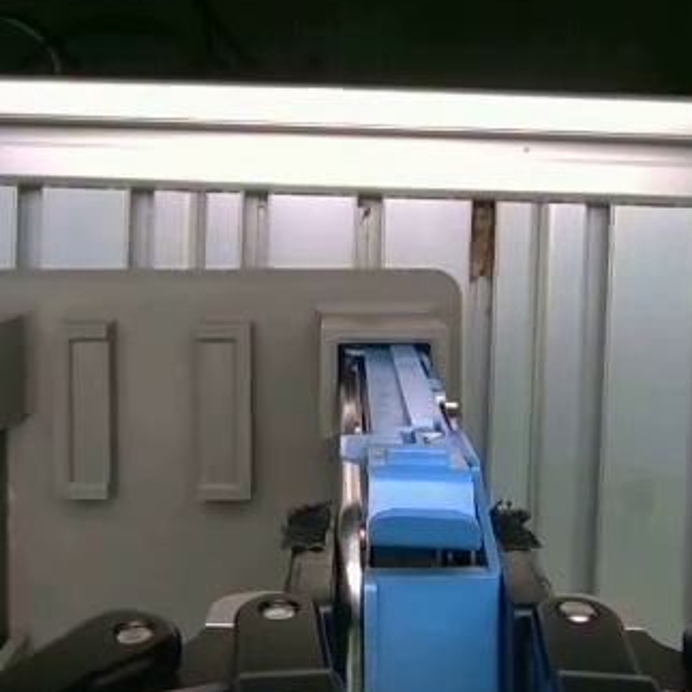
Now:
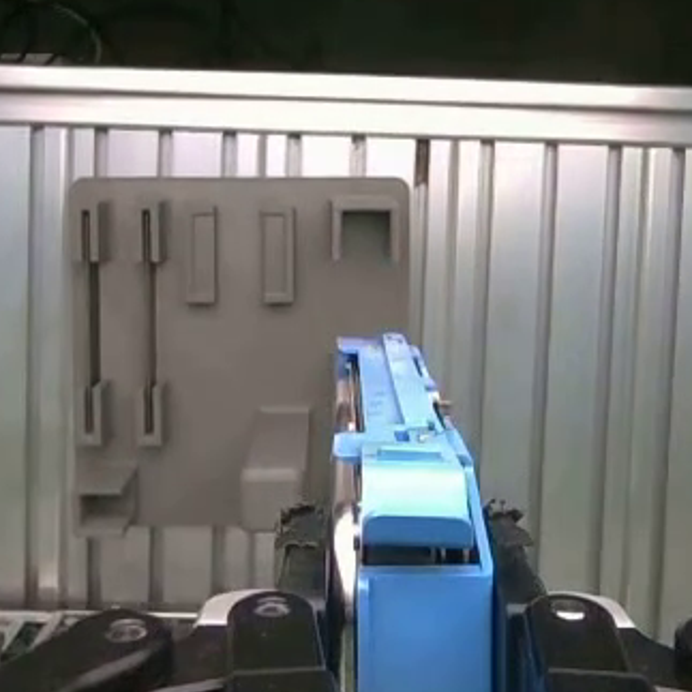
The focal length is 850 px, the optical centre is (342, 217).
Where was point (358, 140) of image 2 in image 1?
[369, 202]
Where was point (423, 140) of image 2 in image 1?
[477, 202]
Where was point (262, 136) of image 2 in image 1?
[201, 194]
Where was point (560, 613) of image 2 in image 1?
on the gripper
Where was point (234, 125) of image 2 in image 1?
[152, 176]
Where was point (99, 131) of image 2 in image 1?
out of view
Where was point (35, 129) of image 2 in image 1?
out of view
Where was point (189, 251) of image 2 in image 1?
[66, 404]
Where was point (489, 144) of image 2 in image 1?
[600, 209]
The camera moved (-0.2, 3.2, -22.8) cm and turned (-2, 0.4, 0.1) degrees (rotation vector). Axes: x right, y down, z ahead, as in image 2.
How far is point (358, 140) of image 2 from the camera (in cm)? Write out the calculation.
Match in image 1: (369, 202)
Lens distortion: small
With the camera's turn undone = (369, 202) rotated by (2, -0.4, -0.1) degrees = (363, 172)
Shift in y = 172 - 140 = 32 px
Pixels from centre = 172 - 217 = -45 px
Depth = (focal length * move down - pixels from centre * move ahead) / shift = (850 * 3.2 - (-45) * (-22.8)) / 32 = (2720 - 1026) / 32 = 1694 / 32 = 52.9 cm
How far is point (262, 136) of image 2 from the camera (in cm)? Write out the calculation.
Match in image 1: (201, 194)
Lens distortion: small
With the camera's turn undone = (201, 194) rotated by (2, -0.4, -0.1) degrees = (195, 164)
Shift in x = 195 - 262 = -67 px
Pixels from centre = 195 - 342 = -147 px
Depth = (focal length * move right - pixels from centre * move ahead) / shift = (850 * (-0.2) - (-147) * (-22.8)) / (-67) = (-170 - 3351.6) / (-67) = -3521.6 / (-67) = 52.6 cm
